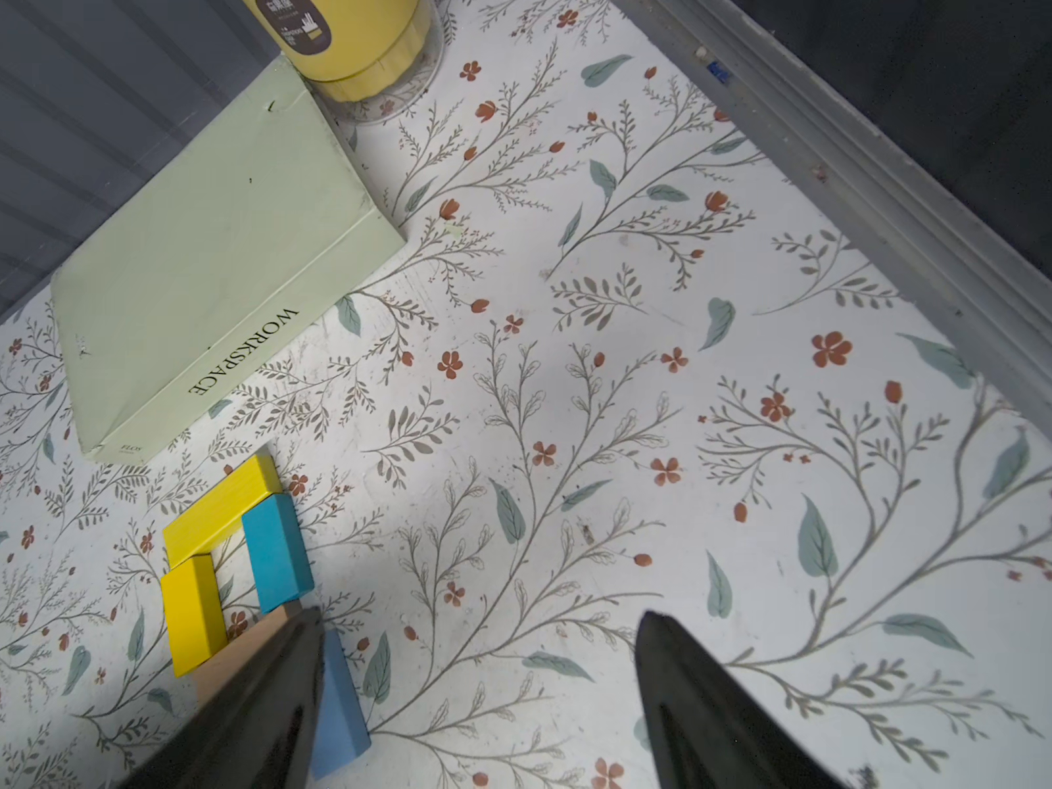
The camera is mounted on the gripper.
1. Find the true width of the yellow bar at (208, 521). (in cm) Leave out the unit.
3.4
2. In this image, is the light-blue block at (269, 521) narrower than 6.1 cm?
Yes.
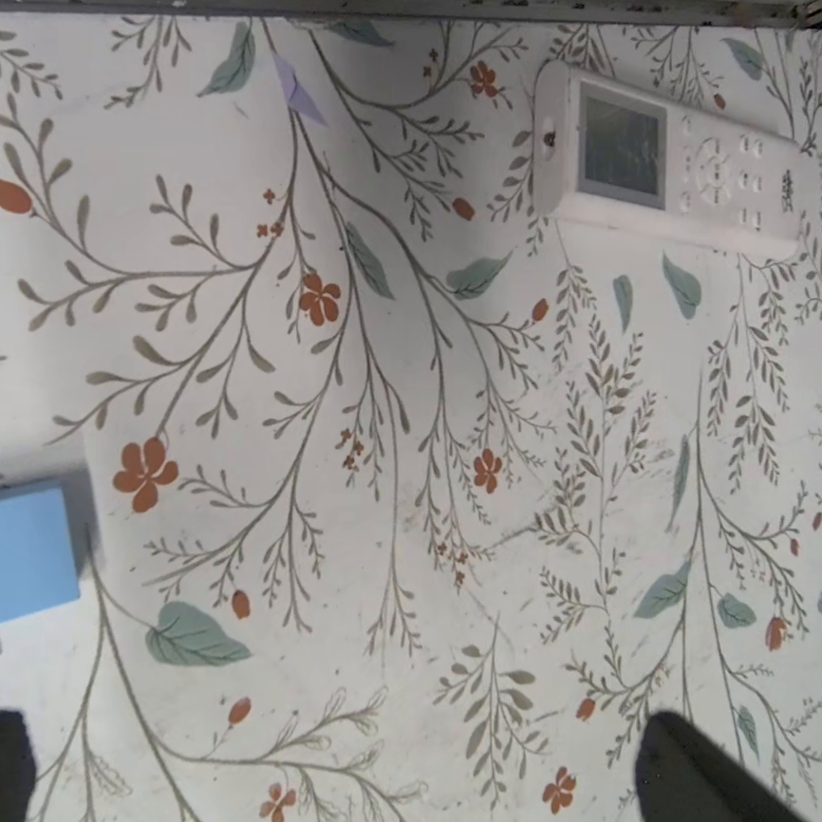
3. Find the true width of the white remote. (in cm) Leave out the unit.
5.5
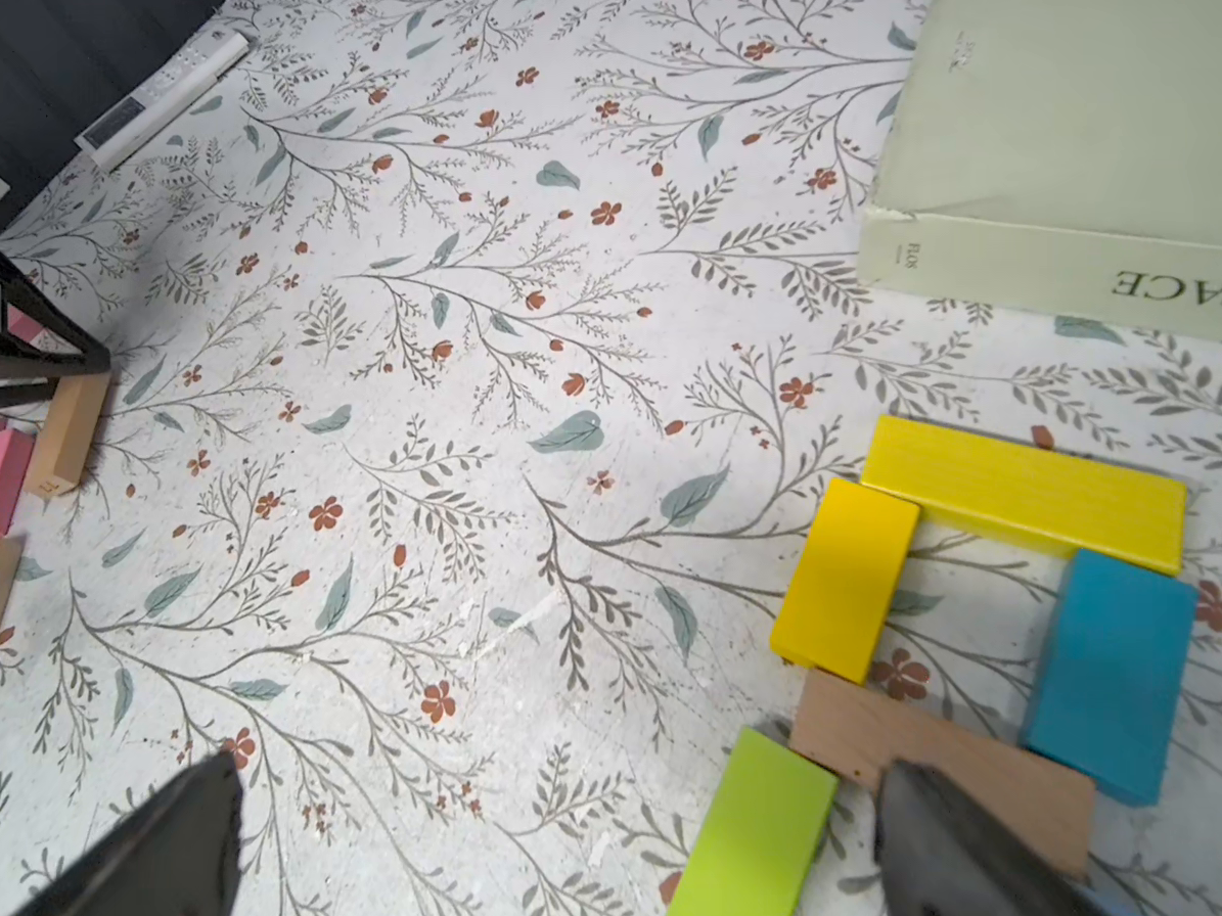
4. Find the true width of the long yellow block at (995, 488). (in cm) Leave out the unit.
3.1
